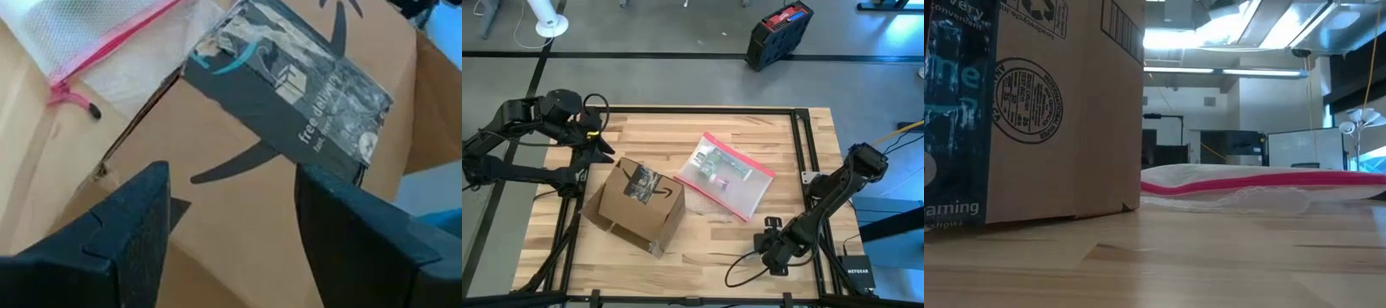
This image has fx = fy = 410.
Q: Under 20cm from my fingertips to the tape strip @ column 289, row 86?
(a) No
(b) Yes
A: (b) Yes
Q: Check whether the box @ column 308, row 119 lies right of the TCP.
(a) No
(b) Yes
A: (b) Yes
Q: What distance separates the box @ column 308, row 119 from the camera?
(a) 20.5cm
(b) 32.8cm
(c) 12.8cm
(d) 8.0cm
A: (a) 20.5cm
